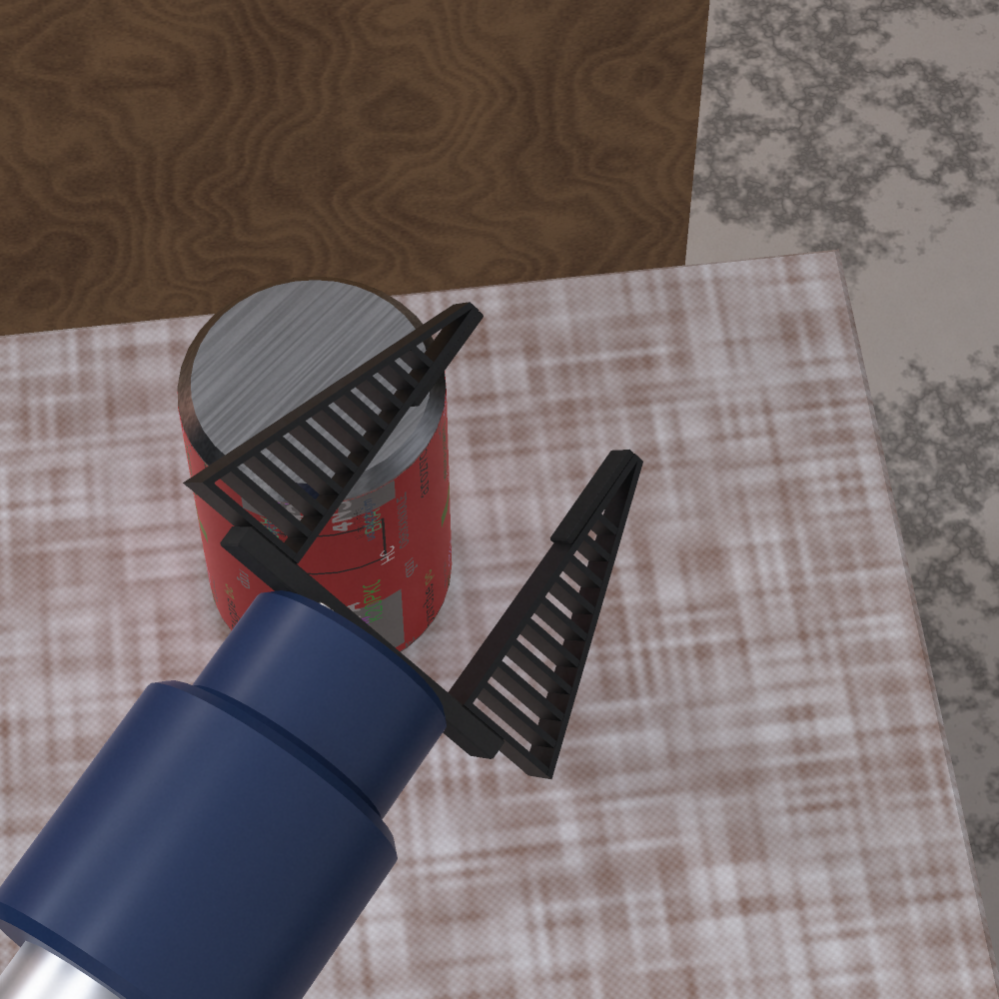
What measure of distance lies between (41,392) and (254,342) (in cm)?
14.5

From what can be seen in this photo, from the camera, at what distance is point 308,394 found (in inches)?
31.77

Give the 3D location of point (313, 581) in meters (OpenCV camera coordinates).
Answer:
(-0.045, 0.020, 0.706)

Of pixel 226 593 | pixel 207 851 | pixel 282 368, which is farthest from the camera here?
pixel 226 593

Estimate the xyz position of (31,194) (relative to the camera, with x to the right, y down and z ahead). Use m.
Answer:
(-0.209, -0.136, 1.315)

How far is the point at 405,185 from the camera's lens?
134.3 cm

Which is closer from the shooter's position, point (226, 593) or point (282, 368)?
point (282, 368)

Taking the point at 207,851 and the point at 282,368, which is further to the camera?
the point at 282,368

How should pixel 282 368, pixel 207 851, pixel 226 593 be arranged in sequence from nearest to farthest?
pixel 207 851 < pixel 282 368 < pixel 226 593

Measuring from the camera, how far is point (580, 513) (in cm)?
74.2

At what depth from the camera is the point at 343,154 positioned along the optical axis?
51.87 inches

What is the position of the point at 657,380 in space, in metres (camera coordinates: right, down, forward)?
(0.050, -0.038, 0.939)

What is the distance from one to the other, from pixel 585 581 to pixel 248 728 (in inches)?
4.39

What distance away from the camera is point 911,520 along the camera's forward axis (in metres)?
1.625

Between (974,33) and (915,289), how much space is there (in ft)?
0.636

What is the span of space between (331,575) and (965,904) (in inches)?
8.11

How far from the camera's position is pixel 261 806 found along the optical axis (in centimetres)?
66.9

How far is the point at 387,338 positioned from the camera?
2.677 feet

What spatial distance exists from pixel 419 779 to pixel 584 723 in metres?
0.052

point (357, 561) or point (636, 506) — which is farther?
point (636, 506)

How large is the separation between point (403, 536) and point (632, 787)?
0.107m

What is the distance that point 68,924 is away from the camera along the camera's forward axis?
0.659 m

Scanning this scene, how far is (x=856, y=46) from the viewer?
179.1 centimetres
